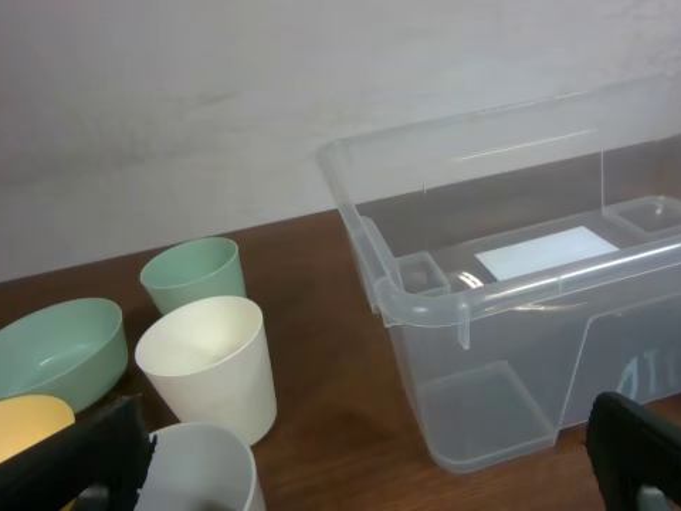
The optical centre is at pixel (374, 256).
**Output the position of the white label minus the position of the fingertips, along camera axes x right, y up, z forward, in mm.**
(198, 44, 359)

